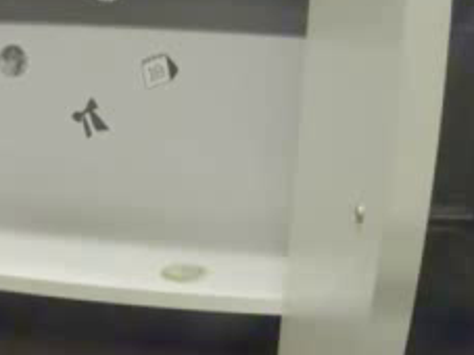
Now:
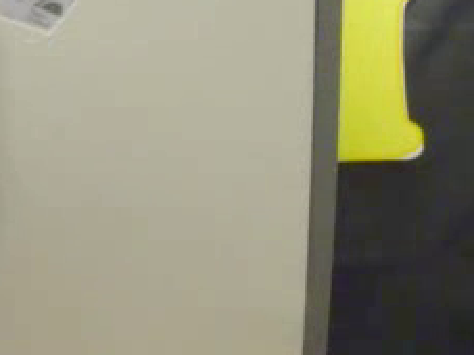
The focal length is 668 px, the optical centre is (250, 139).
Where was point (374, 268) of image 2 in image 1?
hidden
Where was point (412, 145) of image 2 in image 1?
hidden
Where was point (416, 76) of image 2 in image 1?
hidden
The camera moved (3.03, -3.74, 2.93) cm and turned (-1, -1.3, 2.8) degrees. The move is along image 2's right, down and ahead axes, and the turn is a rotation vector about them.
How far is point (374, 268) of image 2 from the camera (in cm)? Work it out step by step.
In image 1: hidden, so can't triangulate
Depth by eye ≈ 100.3 cm
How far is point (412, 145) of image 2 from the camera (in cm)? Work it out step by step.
In image 1: hidden, so can't triangulate
Depth by eye ≈ 95.7 cm
